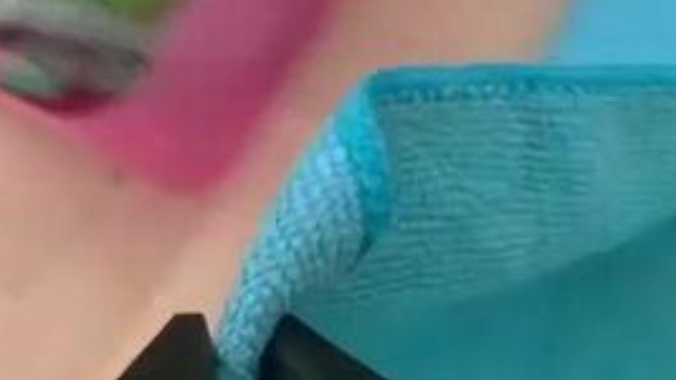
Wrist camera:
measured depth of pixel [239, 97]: 25 centimetres
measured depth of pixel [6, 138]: 30 centimetres
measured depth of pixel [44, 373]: 25 centimetres
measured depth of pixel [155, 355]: 9 centimetres
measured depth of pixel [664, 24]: 24 centimetres
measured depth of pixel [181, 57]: 22 centimetres
